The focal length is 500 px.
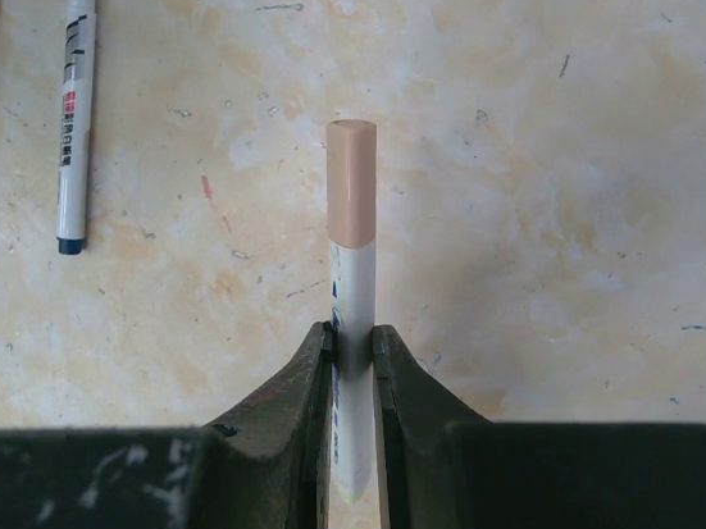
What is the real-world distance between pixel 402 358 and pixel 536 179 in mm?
94

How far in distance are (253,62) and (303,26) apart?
0.023 m

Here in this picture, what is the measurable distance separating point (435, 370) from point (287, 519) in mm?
145

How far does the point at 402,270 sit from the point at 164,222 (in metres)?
0.103

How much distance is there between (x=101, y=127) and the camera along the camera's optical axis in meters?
0.214

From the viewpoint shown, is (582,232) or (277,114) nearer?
(582,232)

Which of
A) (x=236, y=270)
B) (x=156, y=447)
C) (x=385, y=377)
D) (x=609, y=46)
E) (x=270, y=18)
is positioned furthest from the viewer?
(x=236, y=270)

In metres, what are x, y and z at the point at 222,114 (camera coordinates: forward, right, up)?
(0.199, -0.051, 0.059)

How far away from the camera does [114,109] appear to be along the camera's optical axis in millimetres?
211

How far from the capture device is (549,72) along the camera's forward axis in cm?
16.6

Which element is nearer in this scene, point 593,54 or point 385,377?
point 385,377

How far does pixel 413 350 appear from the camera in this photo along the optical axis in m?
0.196

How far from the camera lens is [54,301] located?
0.780ft

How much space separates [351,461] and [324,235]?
8.4 cm

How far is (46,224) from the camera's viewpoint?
9.10 inches

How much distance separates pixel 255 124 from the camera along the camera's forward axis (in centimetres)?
19.6

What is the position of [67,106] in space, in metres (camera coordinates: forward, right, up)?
(0.206, -0.116, 0.064)

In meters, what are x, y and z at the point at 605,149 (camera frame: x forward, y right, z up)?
(0.166, 0.085, 0.039)

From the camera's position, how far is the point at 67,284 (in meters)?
0.234

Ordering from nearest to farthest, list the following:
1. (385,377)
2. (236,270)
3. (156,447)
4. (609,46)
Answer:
1. (156,447)
2. (385,377)
3. (609,46)
4. (236,270)

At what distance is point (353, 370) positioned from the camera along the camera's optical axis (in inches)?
5.57

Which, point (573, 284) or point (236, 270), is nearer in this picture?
point (573, 284)

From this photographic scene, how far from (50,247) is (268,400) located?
19.2 cm
